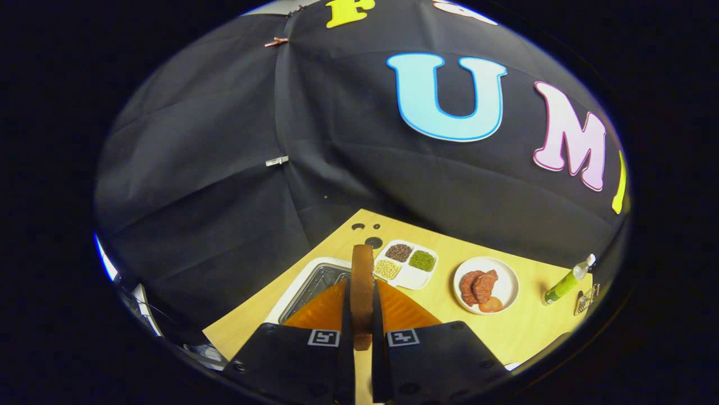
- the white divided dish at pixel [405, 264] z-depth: 45 centimetres
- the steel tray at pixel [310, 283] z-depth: 26 centimetres
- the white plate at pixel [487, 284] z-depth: 34 centimetres
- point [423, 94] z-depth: 37 centimetres
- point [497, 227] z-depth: 47 centimetres
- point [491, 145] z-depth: 36 centimetres
